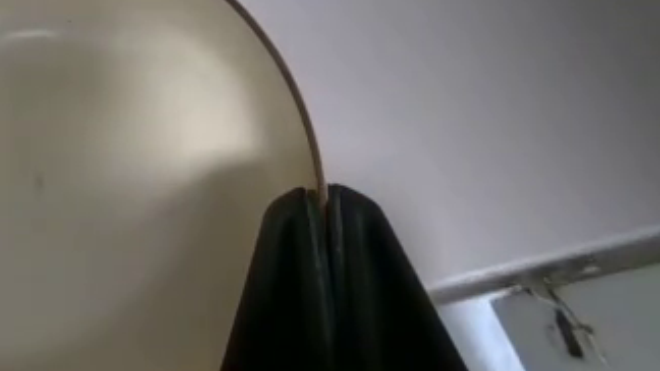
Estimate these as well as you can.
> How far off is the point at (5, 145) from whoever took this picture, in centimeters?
16.7 centimeters.
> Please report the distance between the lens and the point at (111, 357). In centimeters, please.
16.1 centimeters.
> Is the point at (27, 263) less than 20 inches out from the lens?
Yes.
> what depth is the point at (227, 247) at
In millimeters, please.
160 millimeters.
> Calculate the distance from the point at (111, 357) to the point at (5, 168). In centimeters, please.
5.7 centimeters.
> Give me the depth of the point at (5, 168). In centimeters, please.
16.7 centimeters.
